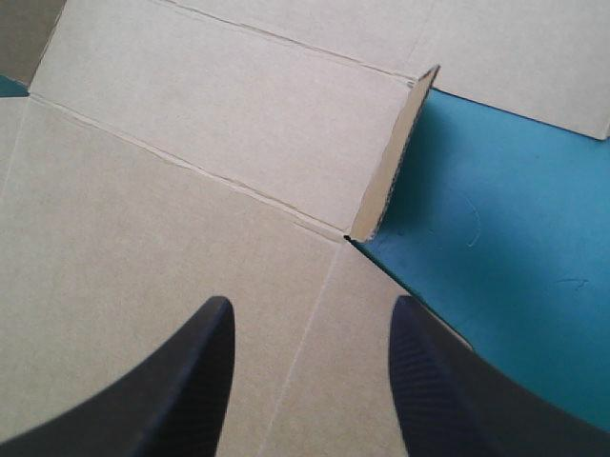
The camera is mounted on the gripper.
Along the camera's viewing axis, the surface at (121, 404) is 3 inches out.
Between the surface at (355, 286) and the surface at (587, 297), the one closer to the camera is the surface at (587, 297).
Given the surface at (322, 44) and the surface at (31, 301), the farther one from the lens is the surface at (31, 301).
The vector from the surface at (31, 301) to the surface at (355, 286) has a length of 11 inches.
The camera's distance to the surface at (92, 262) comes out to 14 inches.
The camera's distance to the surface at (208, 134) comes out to 13 inches.
